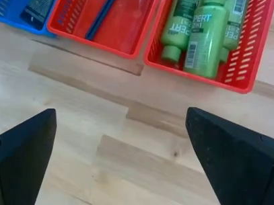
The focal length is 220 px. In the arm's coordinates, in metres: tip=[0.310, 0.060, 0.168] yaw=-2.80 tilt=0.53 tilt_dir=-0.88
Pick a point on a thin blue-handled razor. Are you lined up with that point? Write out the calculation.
Thin blue-handled razor: at (109, 1)
Going straight down, the gripper lands at: (140, 116)
Gap right in the image ≈ -0.039 m
Gap up in the image ≈ 0.159 m
Image right, in the arm's axes = (cos(yaw), sin(yaw)) = (cos(-2.80), sin(-2.80)) = (-0.942, -0.335)
Image up, in the arm's axes = (-sin(yaw), cos(yaw)) = (0.335, -0.942)
Move = gap right × image right + gap up × image up = -0.039 × (-0.942, -0.335) + 0.159 × (0.335, -0.942) = (0.090, -0.137) m
Goal = tip + move = (0.310, 0.060) + (0.090, -0.137) = (0.400, -0.077) m
Length of the move = √(0.090² + (-0.137)²) = 0.164 m
Lined up (within 0.02 m)? 0.164 ≥ 0.02, so no
